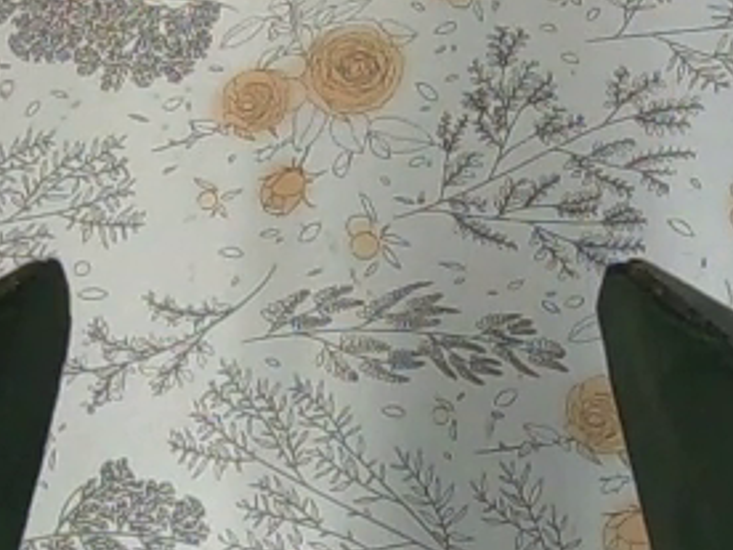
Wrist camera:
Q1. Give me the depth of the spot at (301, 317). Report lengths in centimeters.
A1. It's 38.5 cm away.

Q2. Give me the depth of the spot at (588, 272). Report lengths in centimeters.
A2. It's 37.7 cm away.

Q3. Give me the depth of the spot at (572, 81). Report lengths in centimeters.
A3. It's 39.3 cm away.

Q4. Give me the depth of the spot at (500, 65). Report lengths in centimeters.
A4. It's 39.7 cm away.

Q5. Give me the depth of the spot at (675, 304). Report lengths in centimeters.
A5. It's 12.4 cm away.

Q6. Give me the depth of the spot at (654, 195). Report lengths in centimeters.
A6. It's 38.0 cm away.

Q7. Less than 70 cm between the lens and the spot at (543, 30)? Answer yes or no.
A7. yes

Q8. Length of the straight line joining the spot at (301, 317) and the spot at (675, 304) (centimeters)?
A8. That's roughly 26.8 cm.

